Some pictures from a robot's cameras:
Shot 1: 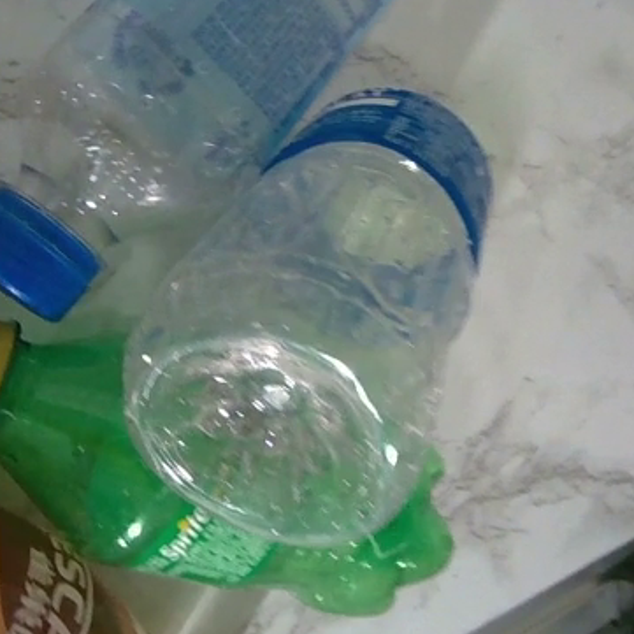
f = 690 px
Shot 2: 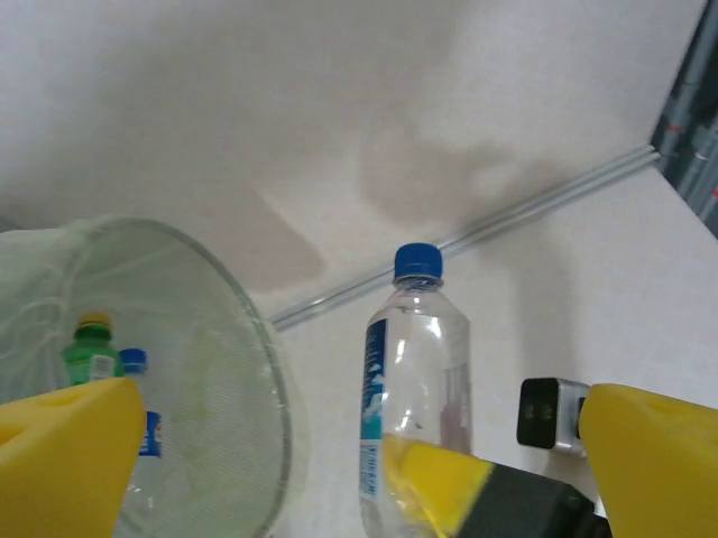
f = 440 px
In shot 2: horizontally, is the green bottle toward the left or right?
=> left
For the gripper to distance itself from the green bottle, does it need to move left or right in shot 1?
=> right
